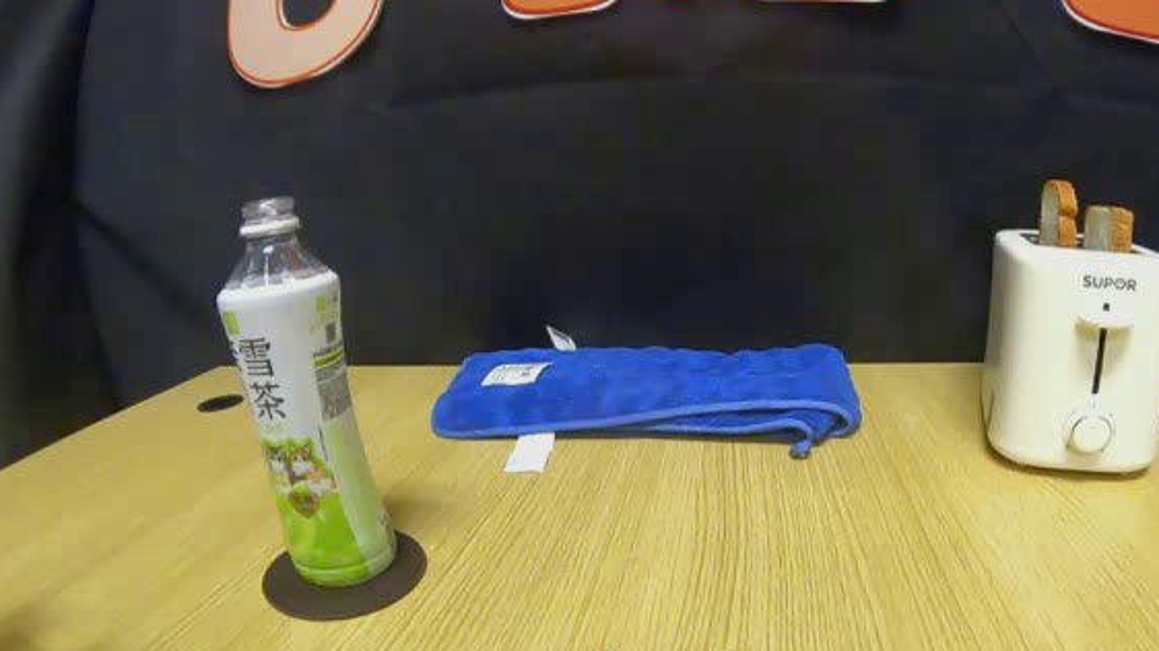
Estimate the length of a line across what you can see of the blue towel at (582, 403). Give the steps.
Physical size ≈ 34.7 cm
Edge pixels: (435, 406), (856, 399)
Size in the image = √((856 - 435)² + (406 - 399)²) = 421 px
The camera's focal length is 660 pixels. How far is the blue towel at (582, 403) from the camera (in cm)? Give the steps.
Depth = focal length × physical size / size in the image = 660 × 34.7 / 421 = 54.4 cm
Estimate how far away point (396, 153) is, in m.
0.600
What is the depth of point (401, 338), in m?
0.699
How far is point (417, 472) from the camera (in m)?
0.452
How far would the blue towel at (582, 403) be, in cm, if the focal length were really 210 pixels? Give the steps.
Depth = focal length × physical size / size in the image = 210 × 34.7 / 421 = 17.3 cm
